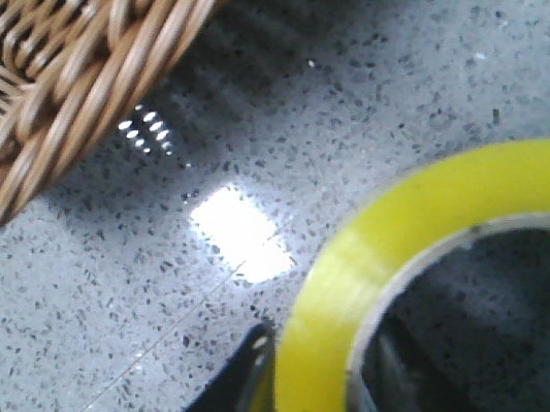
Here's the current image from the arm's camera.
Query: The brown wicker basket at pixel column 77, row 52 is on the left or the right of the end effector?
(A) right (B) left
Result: B
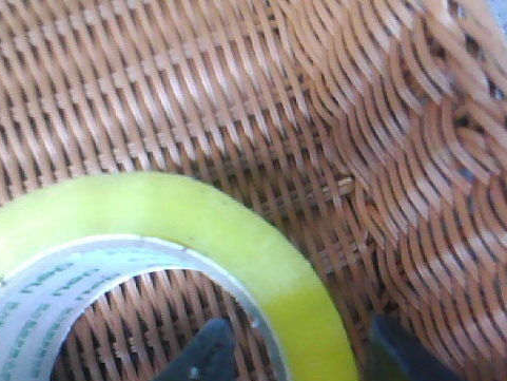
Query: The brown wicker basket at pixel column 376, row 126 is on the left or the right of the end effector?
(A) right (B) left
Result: A
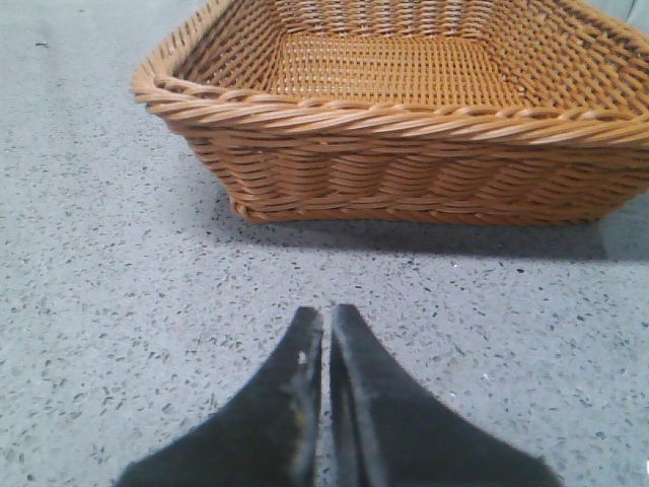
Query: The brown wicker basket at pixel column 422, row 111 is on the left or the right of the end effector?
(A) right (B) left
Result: A
